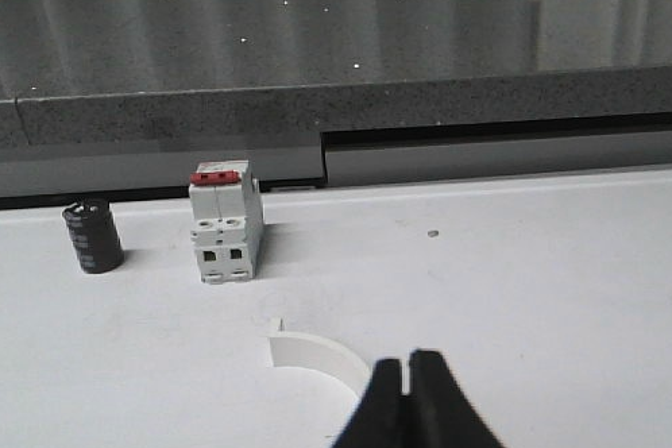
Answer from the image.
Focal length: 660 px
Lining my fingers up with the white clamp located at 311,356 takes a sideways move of 5.6 cm left.
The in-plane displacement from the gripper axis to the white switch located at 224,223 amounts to 12.4 cm left and 8.5 cm down.
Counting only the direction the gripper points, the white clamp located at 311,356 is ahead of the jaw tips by 22.9 cm.
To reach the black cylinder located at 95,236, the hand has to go left.
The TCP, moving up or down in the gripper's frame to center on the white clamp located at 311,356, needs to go 13.2 cm down.
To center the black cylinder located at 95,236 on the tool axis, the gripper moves 22.0 cm left and 10.1 cm down.
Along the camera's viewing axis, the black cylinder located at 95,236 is 46.7 cm out.
